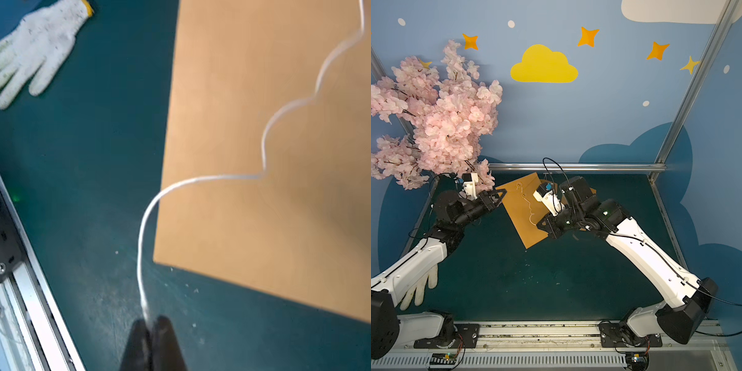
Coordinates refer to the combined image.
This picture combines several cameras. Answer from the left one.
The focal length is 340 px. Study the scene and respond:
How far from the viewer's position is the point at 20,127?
1.708ft

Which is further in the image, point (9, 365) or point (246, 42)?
point (9, 365)

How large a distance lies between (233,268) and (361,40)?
0.123 m

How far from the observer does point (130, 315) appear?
408 millimetres

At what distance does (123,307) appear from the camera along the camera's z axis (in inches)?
16.22

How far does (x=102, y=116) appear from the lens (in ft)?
1.582

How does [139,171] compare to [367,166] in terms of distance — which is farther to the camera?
[139,171]

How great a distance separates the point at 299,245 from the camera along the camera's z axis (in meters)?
0.189

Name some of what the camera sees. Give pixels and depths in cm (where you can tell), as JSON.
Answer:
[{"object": "thin white string", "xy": [265, 140]}, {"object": "white work glove", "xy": [36, 46], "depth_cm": 54.0}]

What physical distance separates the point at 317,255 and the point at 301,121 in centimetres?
6.4

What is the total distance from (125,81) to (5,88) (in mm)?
234

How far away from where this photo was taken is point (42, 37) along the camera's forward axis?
53.9cm

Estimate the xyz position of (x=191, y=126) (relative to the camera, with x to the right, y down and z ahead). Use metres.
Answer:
(0.003, -0.031, 0.185)

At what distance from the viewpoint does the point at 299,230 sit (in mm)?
186

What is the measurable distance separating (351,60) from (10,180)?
48.7 centimetres

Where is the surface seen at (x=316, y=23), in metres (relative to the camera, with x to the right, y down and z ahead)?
(0.059, -0.069, 0.158)

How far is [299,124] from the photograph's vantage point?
0.563ft

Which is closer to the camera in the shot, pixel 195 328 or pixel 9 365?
pixel 195 328
